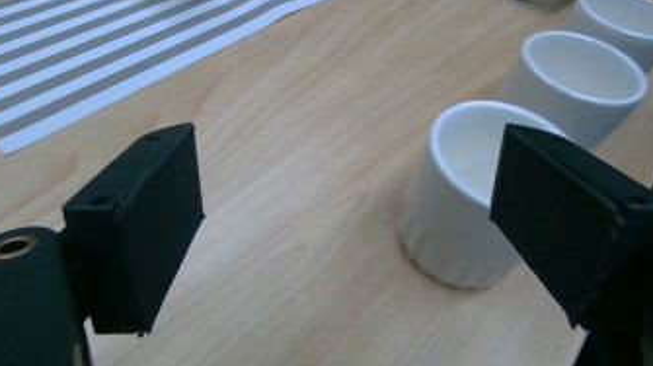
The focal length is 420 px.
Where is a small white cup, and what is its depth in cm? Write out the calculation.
Location: (583, 102)
Endpoints: (520, 52), (626, 114)
Size in pixels = sqrt((626 - 520)^2 + (114 - 52)^2) = 123 px
True size ≈ 5.9 cm
Depth = focal length * true size / size in pixels = 420 * 5.9 / 123 = 20.1 cm
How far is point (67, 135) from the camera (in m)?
0.25
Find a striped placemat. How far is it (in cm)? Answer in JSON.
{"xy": [49, 32], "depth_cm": 30.9}
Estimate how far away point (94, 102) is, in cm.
26.6
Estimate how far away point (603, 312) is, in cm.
7.5
